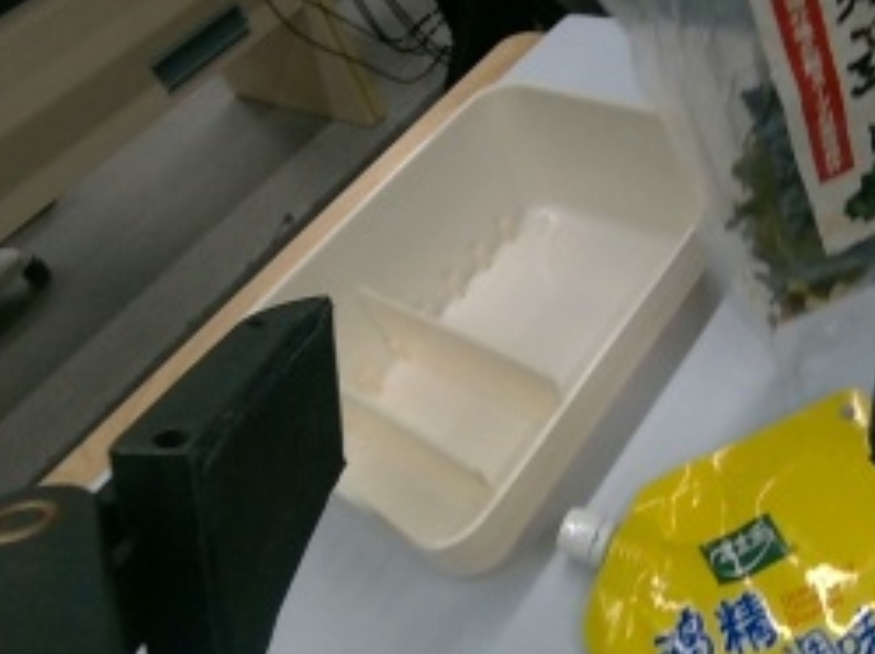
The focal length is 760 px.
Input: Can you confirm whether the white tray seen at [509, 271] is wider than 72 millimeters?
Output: yes
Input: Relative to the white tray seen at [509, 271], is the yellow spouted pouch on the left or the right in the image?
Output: right
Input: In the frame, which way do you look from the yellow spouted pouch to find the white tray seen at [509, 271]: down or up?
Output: up
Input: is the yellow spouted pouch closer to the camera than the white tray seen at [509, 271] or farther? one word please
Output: closer
